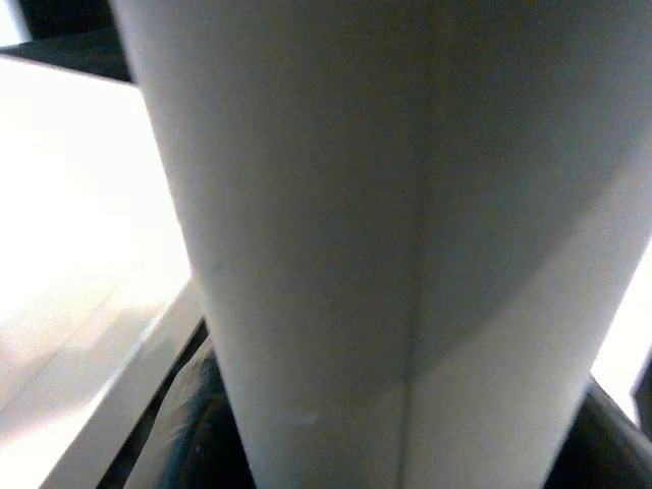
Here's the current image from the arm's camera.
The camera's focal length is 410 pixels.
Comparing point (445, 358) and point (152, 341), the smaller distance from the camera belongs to point (445, 358).
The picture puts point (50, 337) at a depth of 18 cm.
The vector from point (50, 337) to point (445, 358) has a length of 19 cm.
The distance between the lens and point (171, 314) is 19 cm.
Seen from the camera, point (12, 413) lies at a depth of 15 cm.
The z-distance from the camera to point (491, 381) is 5 cm.
